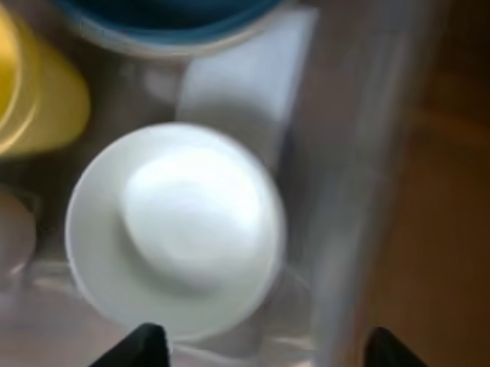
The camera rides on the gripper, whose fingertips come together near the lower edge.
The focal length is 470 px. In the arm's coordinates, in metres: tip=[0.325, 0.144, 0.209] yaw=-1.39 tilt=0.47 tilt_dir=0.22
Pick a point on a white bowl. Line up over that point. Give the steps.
White bowl: at (176, 229)
Spot straight below the gripper: (267, 265)
Error right in the image ≈ -0.056 m
Error up in the image ≈ 0.019 m
Image right, in the arm's axes = (cos(yaw), sin(yaw)) = (cos(-1.39), sin(-1.39)) = (0.180, -0.984)
Image up, in the arm's axes = (-sin(yaw), cos(yaw)) = (0.984, 0.180)
Move = error right × image right + error up × image up = -0.056 × (0.180, -0.984) + 0.019 × (0.984, 0.180) = (0.009, 0.059) m
Goal = tip + move = (0.325, 0.144) + (0.009, 0.059) = (0.334, 0.203) m
Distance to move = √(0.009² + 0.059²) = 0.060 m
Lined up before the move (within 0.02 m)? 0.060 ≥ 0.02, so no
